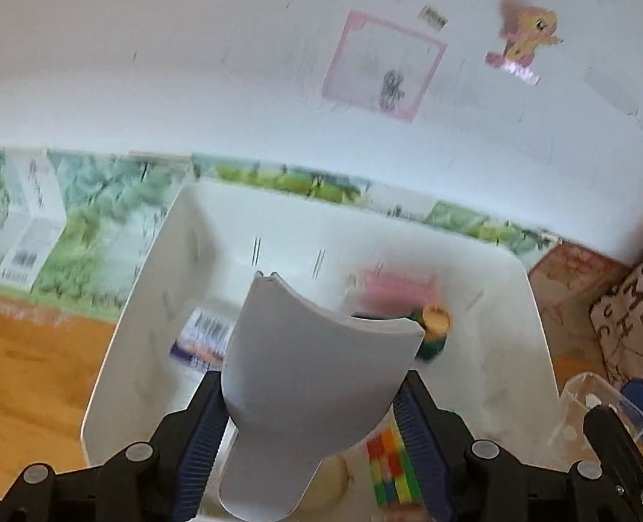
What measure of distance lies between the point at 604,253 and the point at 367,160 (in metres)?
0.327

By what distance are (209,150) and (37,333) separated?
0.224m

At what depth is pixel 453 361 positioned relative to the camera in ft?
1.089

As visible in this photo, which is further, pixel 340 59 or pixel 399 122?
pixel 399 122

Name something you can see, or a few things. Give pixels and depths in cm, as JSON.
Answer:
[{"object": "white bin", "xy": [534, 339], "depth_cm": 27.0}, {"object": "white carton", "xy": [317, 374], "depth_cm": 10.0}, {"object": "wooden desk", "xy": [5, 400], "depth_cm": 20.6}]

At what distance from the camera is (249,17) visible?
0.209 meters

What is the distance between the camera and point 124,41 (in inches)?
8.34

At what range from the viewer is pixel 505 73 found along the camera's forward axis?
0.229 metres

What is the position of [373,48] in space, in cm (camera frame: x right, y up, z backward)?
(3.7, 14.8, -22.6)

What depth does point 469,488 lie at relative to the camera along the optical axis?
63 millimetres

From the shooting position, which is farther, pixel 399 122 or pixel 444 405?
pixel 444 405

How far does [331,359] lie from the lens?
0.330 feet

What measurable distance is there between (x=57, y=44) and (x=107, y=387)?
264 mm

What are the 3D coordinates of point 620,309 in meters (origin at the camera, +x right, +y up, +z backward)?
(0.399, -0.056, -0.371)

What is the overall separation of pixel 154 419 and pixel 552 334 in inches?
17.31

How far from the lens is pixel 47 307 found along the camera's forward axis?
0.891ft

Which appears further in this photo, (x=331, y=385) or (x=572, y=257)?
(x=572, y=257)

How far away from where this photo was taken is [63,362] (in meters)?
0.245
